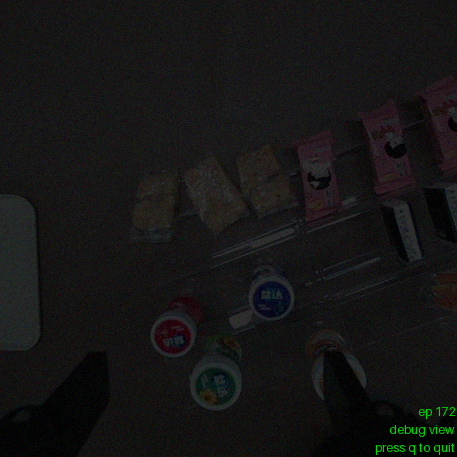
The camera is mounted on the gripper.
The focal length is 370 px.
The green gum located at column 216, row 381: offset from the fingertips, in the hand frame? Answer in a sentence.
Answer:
The move that takes the tool tip to the green gum located at column 216, row 381, in its own frame, is 0.7 inches to the left, 5.3 inches down and 8.4 inches forward.
